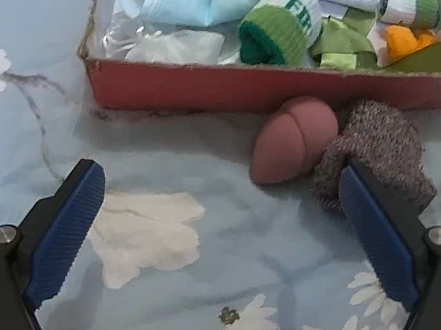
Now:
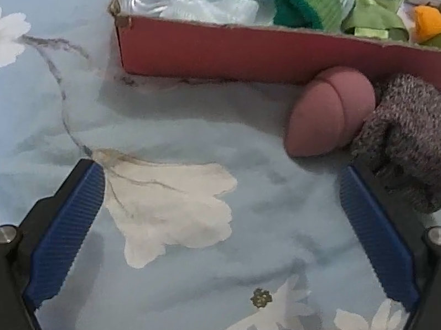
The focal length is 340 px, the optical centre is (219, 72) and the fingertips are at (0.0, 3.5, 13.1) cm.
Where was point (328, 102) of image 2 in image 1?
[289, 133]
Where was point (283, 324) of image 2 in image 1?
out of view
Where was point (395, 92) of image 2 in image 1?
[357, 119]
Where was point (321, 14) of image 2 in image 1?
[282, 47]
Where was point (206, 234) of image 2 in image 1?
[176, 258]
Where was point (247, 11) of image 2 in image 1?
[212, 45]
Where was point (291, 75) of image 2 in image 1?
[256, 106]
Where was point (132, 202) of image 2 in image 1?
[108, 229]
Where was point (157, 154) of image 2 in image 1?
[130, 184]
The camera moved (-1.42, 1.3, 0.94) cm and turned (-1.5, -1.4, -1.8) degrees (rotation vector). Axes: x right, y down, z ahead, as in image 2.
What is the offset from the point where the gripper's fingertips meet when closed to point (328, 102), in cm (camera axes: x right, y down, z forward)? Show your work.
Same point in image 1: (289, 133)
Lens distortion: too large to triangulate
Depth ~ 15.5 cm
Right of the camera ~ 5.2 cm
Down from the camera ~ 1.4 cm
From the fingertips = (right, down, depth) - fingertips = (5.2, 1.4, 15.5) - (0.0, 3.5, 13.1) = (5.2, -2.1, 2.4) cm
Between the fingers? no
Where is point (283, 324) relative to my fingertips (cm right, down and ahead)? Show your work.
Same point in image 1: out of view, so can't triangulate
Depth ~ 11.5 cm
Right of the camera ~ 2.7 cm
Down from the camera ~ 10.9 cm
From the fingertips = (right, down, depth) - fingertips = (2.7, 10.9, 11.5) - (0.0, 3.5, 13.1) = (2.7, 7.4, -1.6) cm
Between the fingers? no
